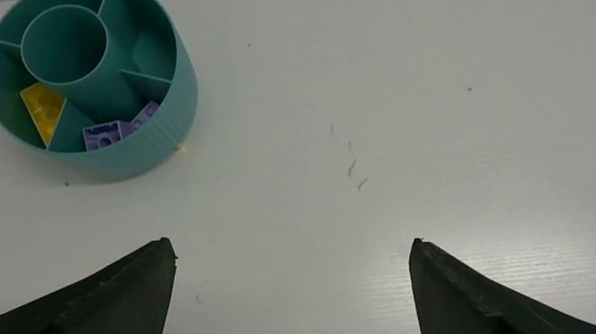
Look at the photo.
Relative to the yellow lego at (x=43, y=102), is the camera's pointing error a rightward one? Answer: yes
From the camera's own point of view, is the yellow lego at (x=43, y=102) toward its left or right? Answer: left
